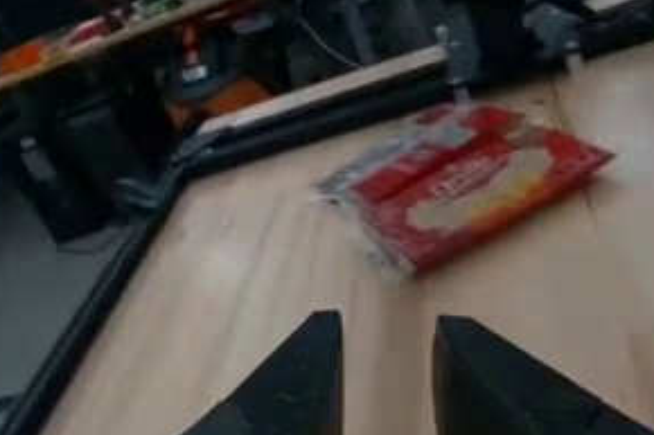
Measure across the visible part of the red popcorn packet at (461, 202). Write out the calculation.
Actual span ≈ 16.9 cm
Endpoints: (372, 251), (578, 140)
Span in pixels = √((578 − 372)² + (251 − 140)²) = 234 px
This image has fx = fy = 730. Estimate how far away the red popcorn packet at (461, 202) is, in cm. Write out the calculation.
Distance from the camera = focal length × actual span ÷ span in pixels = 730 × 16.9 ÷ 234 = 52.7 cm
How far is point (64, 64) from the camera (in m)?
2.99
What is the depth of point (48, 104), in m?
3.12
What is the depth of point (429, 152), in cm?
60.3
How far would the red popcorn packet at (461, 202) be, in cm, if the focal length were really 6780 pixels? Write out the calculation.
Distance from the camera = focal length × actual span ÷ span in pixels = 6780 × 16.9 ÷ 234 = 489.7 cm
